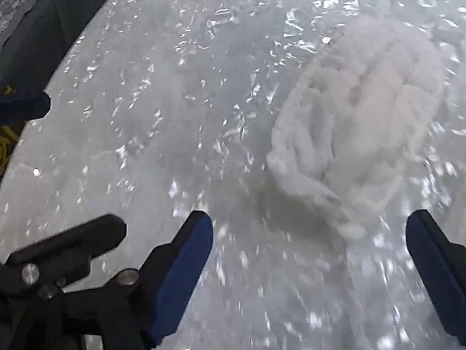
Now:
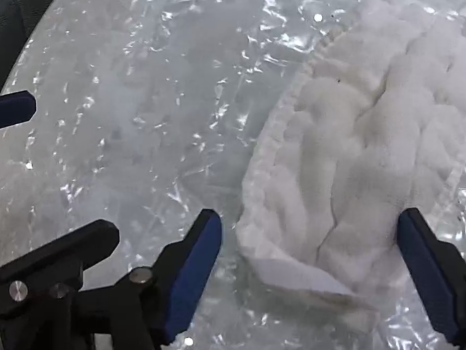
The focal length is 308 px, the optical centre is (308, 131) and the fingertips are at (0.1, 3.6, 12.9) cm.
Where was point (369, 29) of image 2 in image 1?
[359, 35]
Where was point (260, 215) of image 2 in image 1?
[283, 151]
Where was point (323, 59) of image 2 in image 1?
[328, 55]
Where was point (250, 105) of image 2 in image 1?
[276, 86]
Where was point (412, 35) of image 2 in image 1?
[390, 38]
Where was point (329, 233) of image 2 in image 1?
[330, 164]
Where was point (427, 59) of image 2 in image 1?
[399, 54]
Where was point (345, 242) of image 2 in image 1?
[340, 169]
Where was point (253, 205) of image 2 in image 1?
[278, 145]
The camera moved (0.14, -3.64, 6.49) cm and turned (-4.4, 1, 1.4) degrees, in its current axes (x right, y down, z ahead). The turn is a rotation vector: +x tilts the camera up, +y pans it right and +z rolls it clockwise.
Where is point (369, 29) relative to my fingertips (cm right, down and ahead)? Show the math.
In image 1: (359, 35)
Lens distortion: small
Corrected for the turn = (359, 35) rotated by (4.4, -1, -1.4) degrees = (352, 7)
Shift in y = 7 - 29 = -22 px
Pixels from centre = 7 - 131 = -124 px
Depth = (focal length * move down - pixels from centre * move ahead) / shift = (308 * (-3.64) - (-124) * 6.49) / (-22) = (-1121.12 - (-804.76)) / (-22) = -316.36 / (-22) = 14.4 cm
Right of the camera ~ 2.9 cm
Down from the camera ~ -5.0 cm
Offset = (right, down, depth) - fingertips = (2.9, -5.0, 14.4) - (0.1, 3.6, 12.9) = (2.8, -8.6, 1.5) cm
Would closing now pinch that exact spot? no
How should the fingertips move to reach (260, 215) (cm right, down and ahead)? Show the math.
In image 1: (283, 151)
Lens distortion: small
Corrected for the turn = (283, 151) rotated by (4.4, -1, -1.4) degrees = (278, 128)
Shift in y = 128 - 215 = -87 px
Pixels from centre = 128 - 131 = -3 px
Depth = (focal length * move down - pixels from centre * move ahead) / shift = (308 * (-3.64) - (-3) * 6.49) / (-87) = (-1121.12 - (-19.47)) / (-87) = -1101.65 / (-87) = 12.7 cm
Right of the camera ~ -2.1 cm
Down from the camera ~ 3.6 cm
Offset = (right, down, depth) - fingertips = (-2.1, 3.6, 12.7) - (0.1, 3.6, 12.9) = (-2.2, 0.0, -0.2) cm
Would closing now pinch that exact spot? maybe
